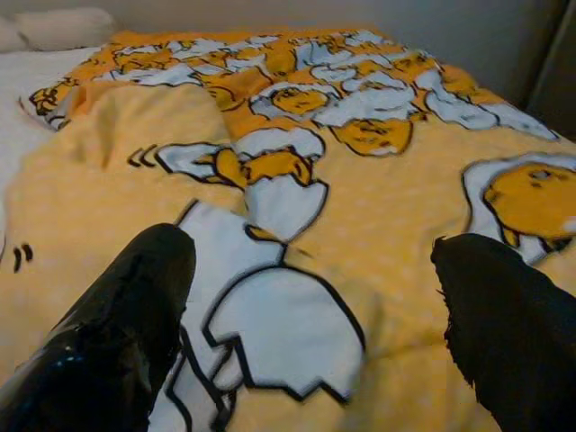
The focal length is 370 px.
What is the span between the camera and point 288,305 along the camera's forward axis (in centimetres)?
27.2

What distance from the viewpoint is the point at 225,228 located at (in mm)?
313

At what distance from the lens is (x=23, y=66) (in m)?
1.01

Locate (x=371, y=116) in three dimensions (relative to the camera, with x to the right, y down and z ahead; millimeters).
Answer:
(137, -157, 610)

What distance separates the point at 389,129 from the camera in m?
0.56

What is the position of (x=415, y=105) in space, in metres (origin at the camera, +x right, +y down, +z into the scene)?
(0.220, -0.183, 0.636)

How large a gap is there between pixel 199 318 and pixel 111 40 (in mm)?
1279

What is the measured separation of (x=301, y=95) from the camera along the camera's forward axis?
2.375ft

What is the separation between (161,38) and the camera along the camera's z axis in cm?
119.0

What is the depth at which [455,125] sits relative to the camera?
0.56 m

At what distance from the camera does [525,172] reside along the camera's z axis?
0.45 m

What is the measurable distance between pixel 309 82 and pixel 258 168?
40.0 cm

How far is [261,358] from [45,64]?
1150mm

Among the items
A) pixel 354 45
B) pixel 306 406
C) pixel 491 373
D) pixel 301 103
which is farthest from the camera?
pixel 354 45

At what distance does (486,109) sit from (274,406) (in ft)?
1.97

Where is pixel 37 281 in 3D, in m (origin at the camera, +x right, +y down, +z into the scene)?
(-0.194, 0.055, 0.279)

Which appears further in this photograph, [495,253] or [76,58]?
[76,58]

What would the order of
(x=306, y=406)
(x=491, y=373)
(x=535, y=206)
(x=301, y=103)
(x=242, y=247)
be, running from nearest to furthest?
(x=491, y=373), (x=306, y=406), (x=242, y=247), (x=535, y=206), (x=301, y=103)

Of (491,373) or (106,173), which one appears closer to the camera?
(491,373)

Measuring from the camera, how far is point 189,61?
945 mm

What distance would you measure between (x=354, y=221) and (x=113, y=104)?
14.27 inches

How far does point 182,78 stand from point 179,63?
1.462 feet

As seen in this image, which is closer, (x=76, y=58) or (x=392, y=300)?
(x=392, y=300)
